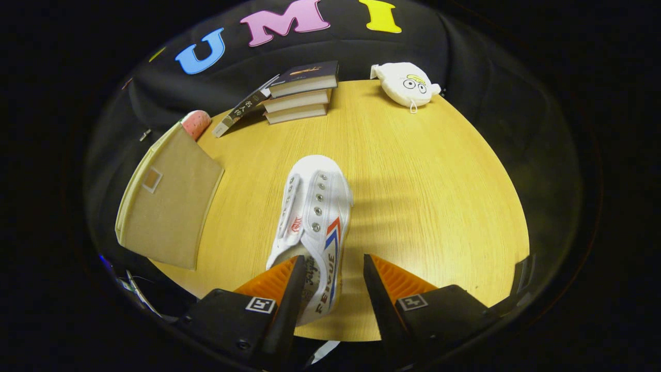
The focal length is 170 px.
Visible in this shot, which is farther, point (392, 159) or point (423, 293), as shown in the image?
point (392, 159)

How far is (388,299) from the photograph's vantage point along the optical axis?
2.96 inches

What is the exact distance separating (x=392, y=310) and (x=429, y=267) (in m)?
0.142

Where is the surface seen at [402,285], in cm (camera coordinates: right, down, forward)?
(4.3, 6.9, 8.9)

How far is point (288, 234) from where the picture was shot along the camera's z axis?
0.492 ft

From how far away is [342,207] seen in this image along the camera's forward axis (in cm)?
19.5

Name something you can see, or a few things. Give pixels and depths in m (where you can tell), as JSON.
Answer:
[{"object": "white canvas shoe", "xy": [315, 216], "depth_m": 0.160}, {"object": "beige fabric storage box", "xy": [167, 199]}, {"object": "wooden table", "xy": [423, 196], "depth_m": 0.224}, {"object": "white plush toy", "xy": [405, 82], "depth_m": 0.300}]

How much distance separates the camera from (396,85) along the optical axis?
12.31 inches

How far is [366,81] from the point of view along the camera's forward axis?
0.506 m

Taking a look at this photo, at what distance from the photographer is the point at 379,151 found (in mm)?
284

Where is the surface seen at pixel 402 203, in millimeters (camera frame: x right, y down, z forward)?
(92, 17, 225)

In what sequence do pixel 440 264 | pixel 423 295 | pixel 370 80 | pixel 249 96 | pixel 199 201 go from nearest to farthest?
1. pixel 423 295
2. pixel 440 264
3. pixel 199 201
4. pixel 249 96
5. pixel 370 80

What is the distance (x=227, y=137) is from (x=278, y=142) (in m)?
0.240

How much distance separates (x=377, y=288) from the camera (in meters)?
0.092

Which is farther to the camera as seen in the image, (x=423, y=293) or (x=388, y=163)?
(x=388, y=163)

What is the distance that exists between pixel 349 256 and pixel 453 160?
0.834ft

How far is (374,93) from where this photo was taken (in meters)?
0.425

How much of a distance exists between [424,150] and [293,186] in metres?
0.239
